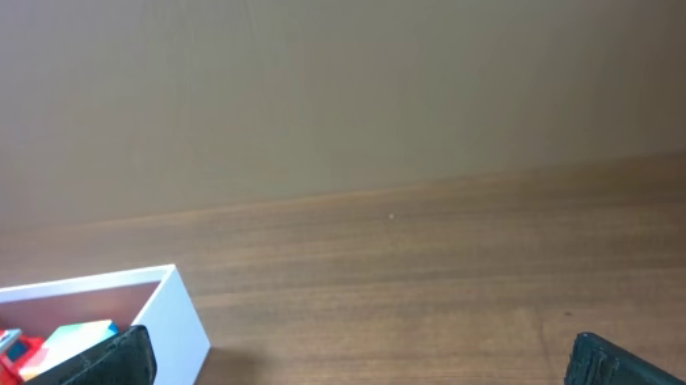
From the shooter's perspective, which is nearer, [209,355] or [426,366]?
[426,366]

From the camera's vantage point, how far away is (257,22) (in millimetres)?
559

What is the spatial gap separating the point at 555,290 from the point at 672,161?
12.97 inches

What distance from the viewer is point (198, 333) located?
1.205 ft

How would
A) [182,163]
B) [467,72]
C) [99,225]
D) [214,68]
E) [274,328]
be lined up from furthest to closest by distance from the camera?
1. [99,225]
2. [182,163]
3. [214,68]
4. [467,72]
5. [274,328]

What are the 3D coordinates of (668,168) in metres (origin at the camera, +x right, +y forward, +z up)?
(0.422, 0.523, 0.032)

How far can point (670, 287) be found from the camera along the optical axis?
341mm

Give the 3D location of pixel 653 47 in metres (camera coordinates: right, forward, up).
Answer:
(0.385, 0.500, 0.180)

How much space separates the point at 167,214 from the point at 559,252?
58.0 cm

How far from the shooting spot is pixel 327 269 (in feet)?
1.545

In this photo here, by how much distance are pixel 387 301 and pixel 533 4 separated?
1.293ft

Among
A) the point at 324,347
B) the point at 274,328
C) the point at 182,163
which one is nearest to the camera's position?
the point at 324,347

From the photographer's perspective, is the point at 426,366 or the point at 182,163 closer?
the point at 426,366

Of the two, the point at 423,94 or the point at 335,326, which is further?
the point at 423,94

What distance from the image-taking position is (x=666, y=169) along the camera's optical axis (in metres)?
0.524

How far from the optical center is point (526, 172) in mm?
594

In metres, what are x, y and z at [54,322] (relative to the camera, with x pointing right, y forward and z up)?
(-0.253, 0.387, -0.115)

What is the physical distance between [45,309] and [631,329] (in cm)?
48.5

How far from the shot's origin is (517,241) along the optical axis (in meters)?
0.446

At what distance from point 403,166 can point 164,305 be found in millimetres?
387

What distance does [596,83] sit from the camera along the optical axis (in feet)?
1.734

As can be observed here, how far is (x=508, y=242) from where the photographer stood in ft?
1.467

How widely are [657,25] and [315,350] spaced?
1.778 ft
